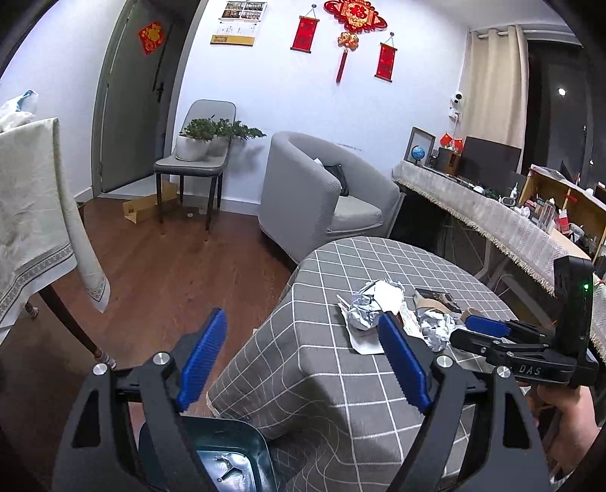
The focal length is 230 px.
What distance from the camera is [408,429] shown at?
14.1 centimetres

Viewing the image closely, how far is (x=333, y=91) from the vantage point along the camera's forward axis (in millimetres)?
1341

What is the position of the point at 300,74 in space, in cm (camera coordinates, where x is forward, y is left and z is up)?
(126.3, 0.5, 120.9)

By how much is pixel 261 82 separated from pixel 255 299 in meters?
1.391

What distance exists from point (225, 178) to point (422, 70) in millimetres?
1808

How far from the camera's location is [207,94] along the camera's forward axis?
4.119 ft

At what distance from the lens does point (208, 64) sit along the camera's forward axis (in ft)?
3.731

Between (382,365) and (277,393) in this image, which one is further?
(277,393)

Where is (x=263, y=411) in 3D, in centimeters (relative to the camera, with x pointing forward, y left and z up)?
(28.0, 5.6, -23.6)

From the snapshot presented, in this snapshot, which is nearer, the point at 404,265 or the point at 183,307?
the point at 404,265

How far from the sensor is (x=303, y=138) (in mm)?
1377

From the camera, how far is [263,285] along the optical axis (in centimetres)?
107.6

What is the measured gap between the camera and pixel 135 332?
65.1 cm

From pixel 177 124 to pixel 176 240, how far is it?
876 millimetres

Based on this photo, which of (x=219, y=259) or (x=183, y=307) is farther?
(x=219, y=259)

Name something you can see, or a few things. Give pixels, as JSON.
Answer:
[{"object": "long cluttered desk", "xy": [511, 226]}, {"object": "dark green bin", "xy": [227, 457]}]

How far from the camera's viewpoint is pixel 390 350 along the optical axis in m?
0.096

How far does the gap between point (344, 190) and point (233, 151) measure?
2.702 feet
